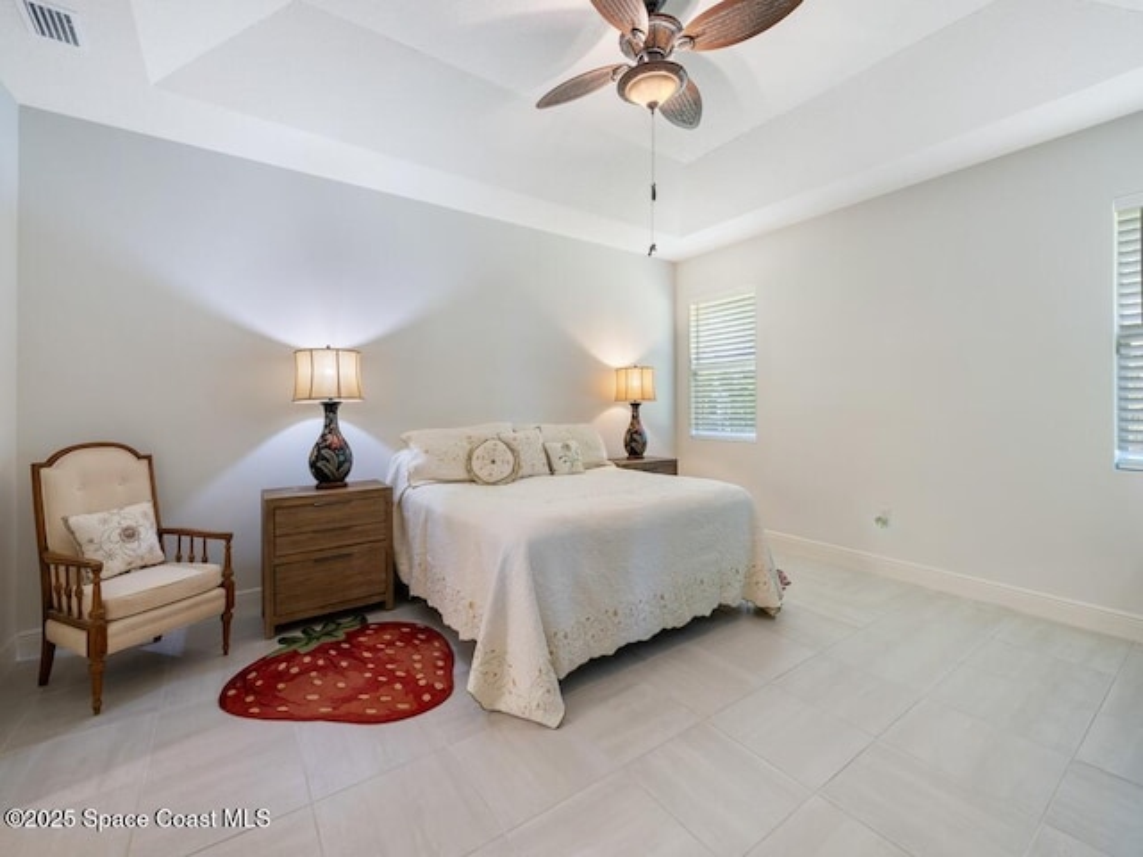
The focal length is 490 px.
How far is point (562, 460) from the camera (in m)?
3.506
